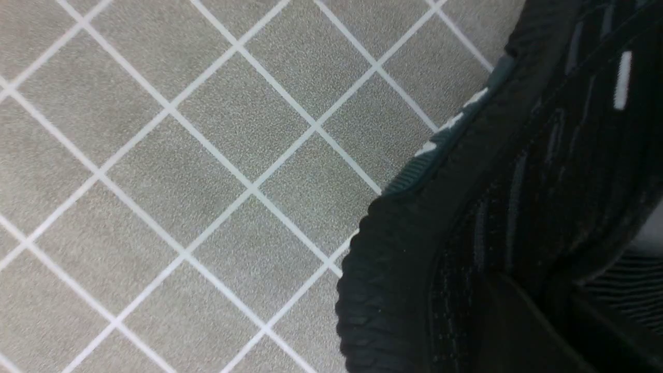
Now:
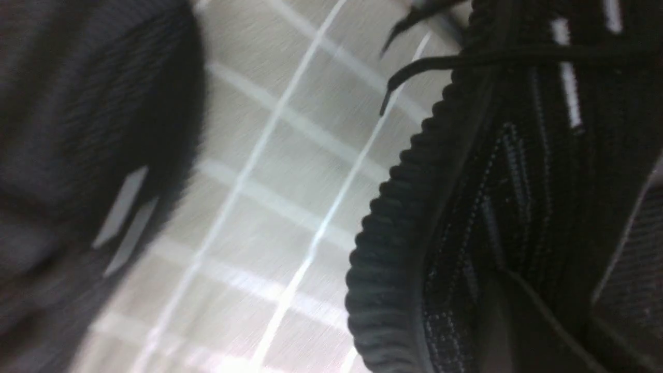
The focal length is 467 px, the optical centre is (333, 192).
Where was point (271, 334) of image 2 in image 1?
out of view
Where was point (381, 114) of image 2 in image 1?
out of view
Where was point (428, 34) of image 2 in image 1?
out of view
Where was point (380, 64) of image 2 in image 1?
out of view
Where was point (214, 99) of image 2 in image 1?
out of view
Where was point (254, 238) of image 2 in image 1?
out of view
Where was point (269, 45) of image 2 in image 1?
out of view
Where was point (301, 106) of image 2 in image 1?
out of view
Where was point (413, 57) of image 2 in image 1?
out of view
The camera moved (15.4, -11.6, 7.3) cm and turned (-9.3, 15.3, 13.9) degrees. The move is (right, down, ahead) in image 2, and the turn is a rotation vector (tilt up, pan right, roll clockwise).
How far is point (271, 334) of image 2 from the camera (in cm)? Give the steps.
Same point in image 1: out of view, so can't triangulate
Estimated depth: about 21.9 cm
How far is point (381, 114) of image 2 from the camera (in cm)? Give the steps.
Same point in image 1: out of view, so can't triangulate
Estimated depth: about 23.1 cm
